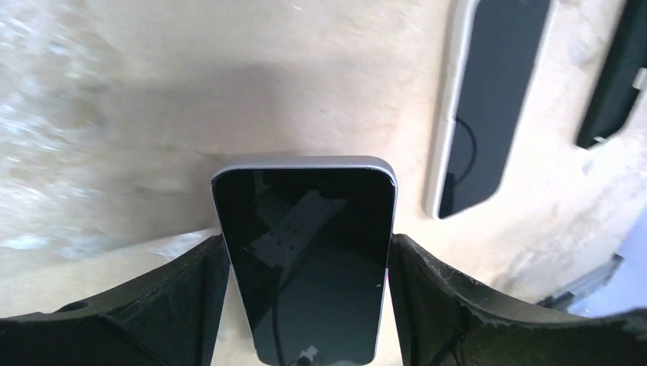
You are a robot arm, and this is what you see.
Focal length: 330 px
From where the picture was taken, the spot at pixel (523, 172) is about 12 inches away.
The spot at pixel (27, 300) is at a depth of 5 inches.
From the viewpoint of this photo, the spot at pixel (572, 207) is 16 inches away.
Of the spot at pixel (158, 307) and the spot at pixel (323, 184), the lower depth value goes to the spot at pixel (158, 307).
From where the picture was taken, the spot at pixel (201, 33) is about 5 inches away.
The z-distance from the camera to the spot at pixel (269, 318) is 6 inches.
